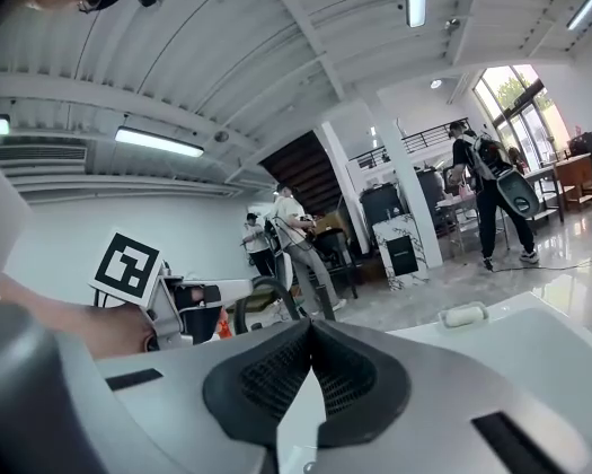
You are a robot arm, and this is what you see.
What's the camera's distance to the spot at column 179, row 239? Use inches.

133.7

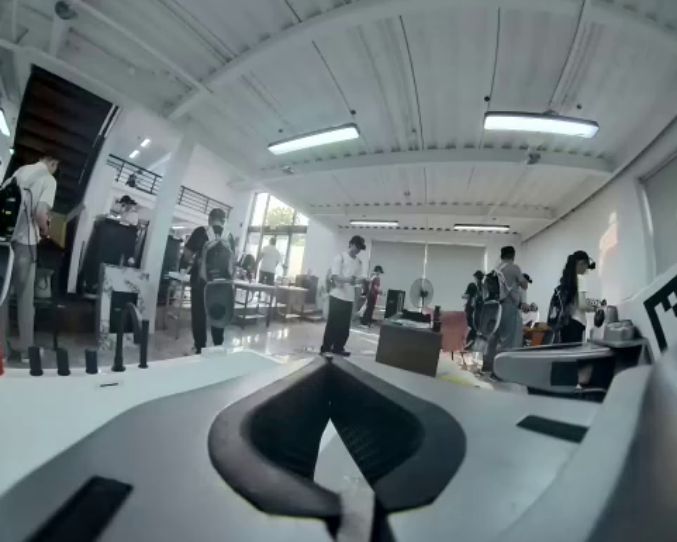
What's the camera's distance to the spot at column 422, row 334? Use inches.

70.3

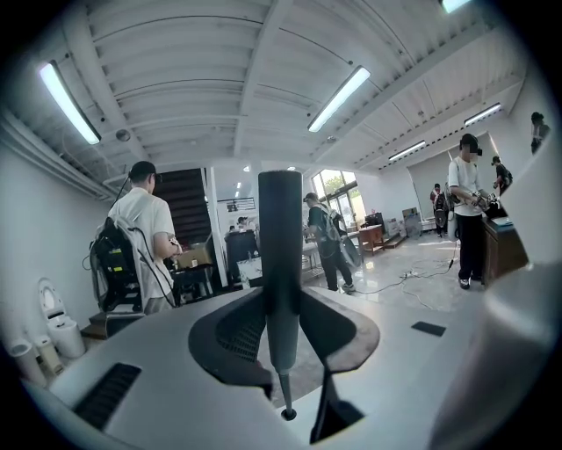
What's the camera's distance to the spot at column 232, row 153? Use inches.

102.3

